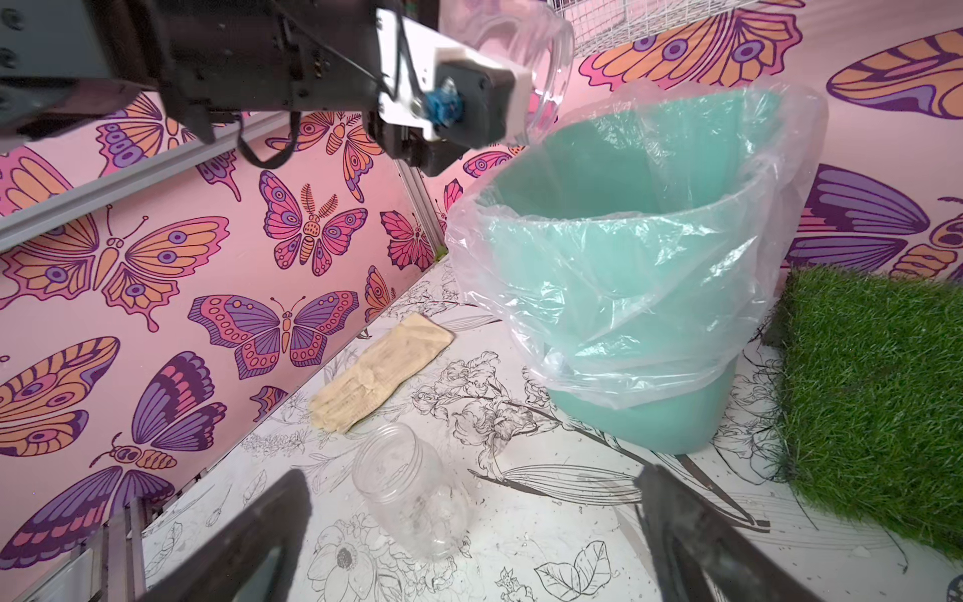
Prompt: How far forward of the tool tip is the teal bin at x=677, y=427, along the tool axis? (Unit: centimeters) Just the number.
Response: 15.8

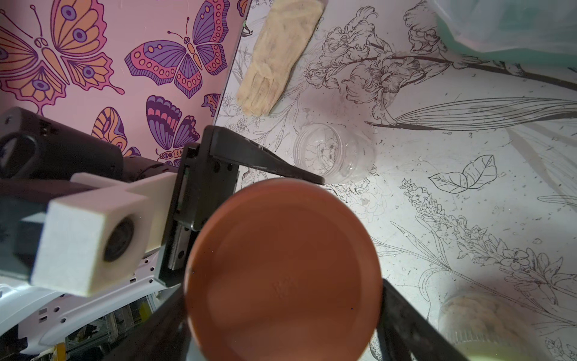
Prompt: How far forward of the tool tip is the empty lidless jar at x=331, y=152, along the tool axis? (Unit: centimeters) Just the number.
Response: 15.4

